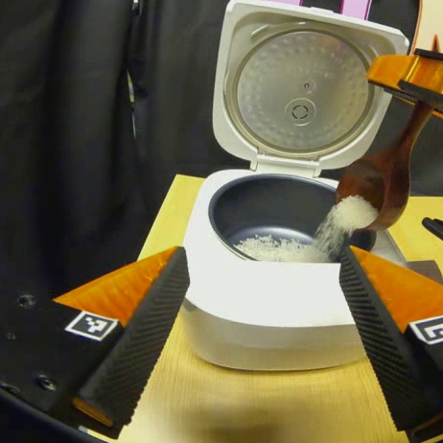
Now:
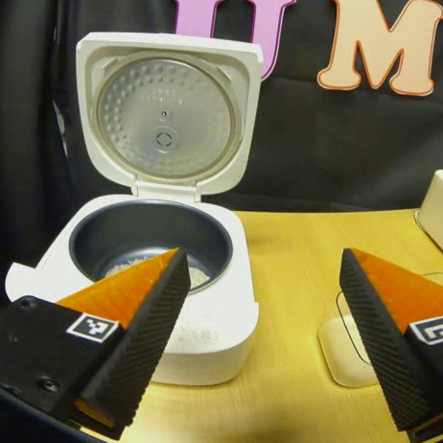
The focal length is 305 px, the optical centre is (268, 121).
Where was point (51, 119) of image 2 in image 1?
[124, 92]
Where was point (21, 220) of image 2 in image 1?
[83, 201]
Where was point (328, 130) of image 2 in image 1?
[402, 119]
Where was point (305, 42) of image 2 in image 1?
hidden
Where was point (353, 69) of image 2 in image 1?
hidden
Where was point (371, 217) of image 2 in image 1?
[436, 203]
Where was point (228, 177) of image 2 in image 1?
[352, 153]
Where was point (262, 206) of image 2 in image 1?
hidden
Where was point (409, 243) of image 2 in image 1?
out of view
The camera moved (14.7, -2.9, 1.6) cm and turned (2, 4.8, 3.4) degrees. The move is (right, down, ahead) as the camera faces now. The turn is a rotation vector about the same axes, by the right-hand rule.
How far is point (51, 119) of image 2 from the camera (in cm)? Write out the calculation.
In image 1: (124, 92)
Lens distortion: too large to triangulate
Depth by eye ≈ 63.0 cm
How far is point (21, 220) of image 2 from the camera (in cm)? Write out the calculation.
In image 1: (83, 201)
Lens distortion: too large to triangulate
Depth by eye ≈ 53.8 cm
